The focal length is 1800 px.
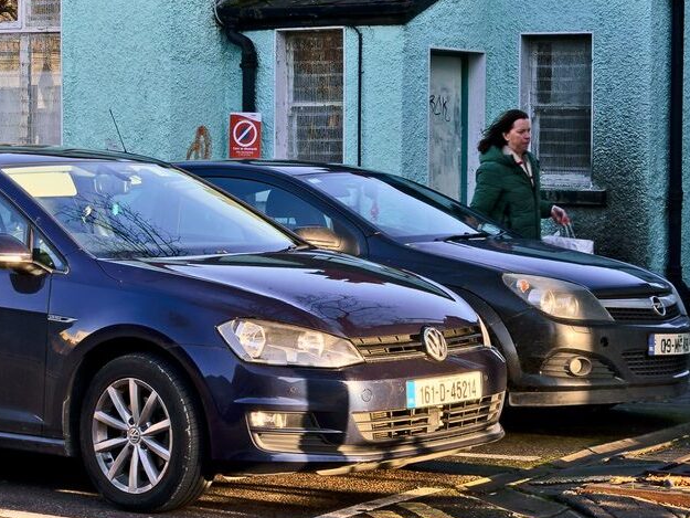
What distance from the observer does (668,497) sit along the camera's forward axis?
7934mm

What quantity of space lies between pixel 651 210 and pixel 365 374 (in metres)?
9.17

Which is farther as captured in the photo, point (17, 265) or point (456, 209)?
point (456, 209)

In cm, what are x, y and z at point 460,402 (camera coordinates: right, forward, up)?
(53, 819, -65)

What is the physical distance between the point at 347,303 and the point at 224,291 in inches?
22.5

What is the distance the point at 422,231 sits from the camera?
10.8m

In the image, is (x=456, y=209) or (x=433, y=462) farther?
(x=456, y=209)

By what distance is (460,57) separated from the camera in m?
17.3

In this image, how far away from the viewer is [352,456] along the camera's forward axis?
772 centimetres

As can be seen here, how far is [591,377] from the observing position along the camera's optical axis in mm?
9843

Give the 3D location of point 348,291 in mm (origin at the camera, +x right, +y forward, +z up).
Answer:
(15, 8247, -146)

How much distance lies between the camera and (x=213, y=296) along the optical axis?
7.83 metres

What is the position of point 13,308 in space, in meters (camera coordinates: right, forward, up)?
(-1.51, 8.23, -0.22)

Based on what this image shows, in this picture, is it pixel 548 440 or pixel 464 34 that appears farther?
pixel 464 34

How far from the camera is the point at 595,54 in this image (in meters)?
16.7

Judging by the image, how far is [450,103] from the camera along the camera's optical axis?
17213mm

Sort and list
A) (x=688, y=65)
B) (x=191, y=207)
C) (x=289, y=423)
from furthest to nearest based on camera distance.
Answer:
(x=688, y=65)
(x=191, y=207)
(x=289, y=423)

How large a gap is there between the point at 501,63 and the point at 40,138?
4.59 meters

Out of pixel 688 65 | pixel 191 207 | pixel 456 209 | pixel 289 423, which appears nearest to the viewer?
pixel 289 423

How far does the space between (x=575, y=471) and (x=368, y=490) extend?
3.59 ft

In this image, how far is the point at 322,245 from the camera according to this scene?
382 inches

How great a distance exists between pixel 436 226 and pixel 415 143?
558 centimetres

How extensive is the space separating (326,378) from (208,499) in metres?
0.99
